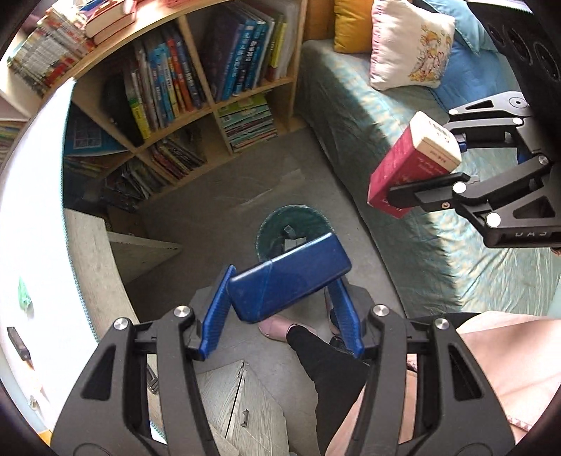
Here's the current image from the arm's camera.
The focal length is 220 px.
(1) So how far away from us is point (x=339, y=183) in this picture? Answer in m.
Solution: 0.946 metres
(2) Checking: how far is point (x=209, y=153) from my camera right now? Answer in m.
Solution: 0.930 metres
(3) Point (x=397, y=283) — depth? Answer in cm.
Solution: 80.0 centimetres
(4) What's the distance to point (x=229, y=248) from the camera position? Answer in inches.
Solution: 34.6 inches
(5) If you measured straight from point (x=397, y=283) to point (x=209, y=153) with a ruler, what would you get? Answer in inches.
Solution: 40.1 inches
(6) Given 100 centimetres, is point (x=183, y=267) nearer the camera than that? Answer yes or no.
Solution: Yes
